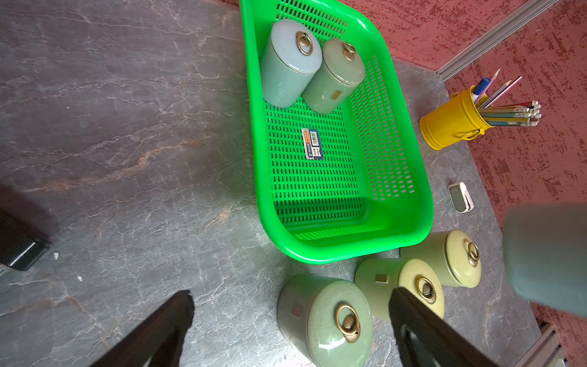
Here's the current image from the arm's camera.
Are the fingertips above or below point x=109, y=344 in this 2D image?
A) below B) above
B

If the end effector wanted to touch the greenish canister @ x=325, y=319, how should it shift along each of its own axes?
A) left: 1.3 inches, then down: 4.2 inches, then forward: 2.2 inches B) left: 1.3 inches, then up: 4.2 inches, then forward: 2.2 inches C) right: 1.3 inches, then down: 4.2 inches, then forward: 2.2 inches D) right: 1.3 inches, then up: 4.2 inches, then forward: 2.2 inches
C

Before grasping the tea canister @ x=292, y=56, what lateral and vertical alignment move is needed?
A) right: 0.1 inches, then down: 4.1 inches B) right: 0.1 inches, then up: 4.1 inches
B

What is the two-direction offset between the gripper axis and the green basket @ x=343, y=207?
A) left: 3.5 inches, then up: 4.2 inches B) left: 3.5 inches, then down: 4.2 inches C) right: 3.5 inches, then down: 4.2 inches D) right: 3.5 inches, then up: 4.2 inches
C

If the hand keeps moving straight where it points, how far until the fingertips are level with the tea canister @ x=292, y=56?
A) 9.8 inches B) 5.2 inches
A

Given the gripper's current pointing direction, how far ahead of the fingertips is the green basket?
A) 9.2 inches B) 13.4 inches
A

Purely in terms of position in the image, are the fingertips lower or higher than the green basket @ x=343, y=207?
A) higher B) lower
B

